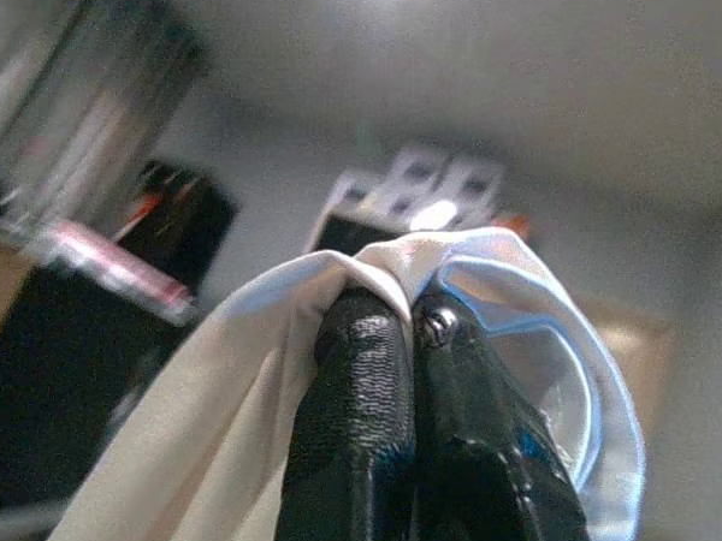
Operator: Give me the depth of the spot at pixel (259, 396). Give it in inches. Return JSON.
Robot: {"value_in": 3.6}
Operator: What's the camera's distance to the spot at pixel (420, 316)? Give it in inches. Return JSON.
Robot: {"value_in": 3.2}
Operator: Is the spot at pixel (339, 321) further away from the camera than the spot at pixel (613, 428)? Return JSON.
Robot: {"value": false}
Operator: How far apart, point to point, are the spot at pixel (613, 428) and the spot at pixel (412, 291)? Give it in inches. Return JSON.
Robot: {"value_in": 2.0}
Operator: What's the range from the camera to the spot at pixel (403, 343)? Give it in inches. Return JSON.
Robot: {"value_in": 2.9}
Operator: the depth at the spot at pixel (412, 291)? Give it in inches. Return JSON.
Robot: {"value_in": 3.6}
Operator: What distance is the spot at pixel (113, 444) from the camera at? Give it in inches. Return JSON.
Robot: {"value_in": 3.6}
